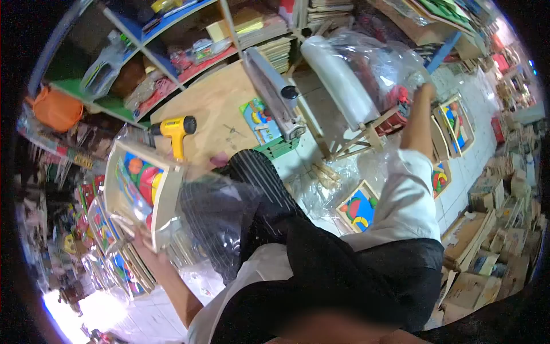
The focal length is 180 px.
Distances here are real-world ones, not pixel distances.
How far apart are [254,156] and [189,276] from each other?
90.7 centimetres

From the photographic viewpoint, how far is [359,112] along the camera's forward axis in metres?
0.62

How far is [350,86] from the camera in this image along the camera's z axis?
0.62 m

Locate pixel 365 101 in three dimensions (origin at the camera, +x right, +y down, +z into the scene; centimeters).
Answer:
(32.4, -28.6, 60.3)

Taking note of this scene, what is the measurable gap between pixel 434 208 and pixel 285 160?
770 mm

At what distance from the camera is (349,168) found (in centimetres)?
89.8

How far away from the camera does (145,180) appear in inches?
11.96

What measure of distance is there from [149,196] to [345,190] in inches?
32.00

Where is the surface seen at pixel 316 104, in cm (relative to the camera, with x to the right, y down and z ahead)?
(20.2, -41.4, 99.4)

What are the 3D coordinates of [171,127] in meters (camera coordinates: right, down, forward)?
(-0.427, -0.173, 0.557)

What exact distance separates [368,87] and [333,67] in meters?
0.18

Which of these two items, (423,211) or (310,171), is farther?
(310,171)

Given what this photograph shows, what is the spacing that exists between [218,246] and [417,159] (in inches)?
22.33

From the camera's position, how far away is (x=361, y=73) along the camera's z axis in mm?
621

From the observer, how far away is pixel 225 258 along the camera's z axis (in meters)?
0.47

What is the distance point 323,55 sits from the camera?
0.63 meters

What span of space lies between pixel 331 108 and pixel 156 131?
3.037 feet

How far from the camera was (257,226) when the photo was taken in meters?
0.51

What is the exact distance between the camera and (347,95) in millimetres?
632
